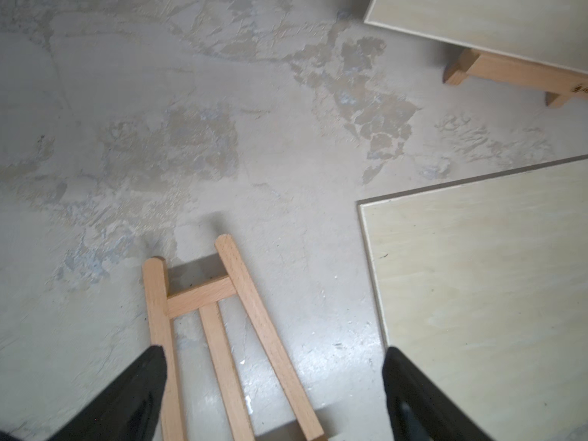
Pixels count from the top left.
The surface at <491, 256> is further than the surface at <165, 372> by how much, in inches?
10 inches
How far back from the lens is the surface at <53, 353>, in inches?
9 inches
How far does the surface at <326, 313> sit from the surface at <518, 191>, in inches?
11 inches
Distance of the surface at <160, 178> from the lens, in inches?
10 inches
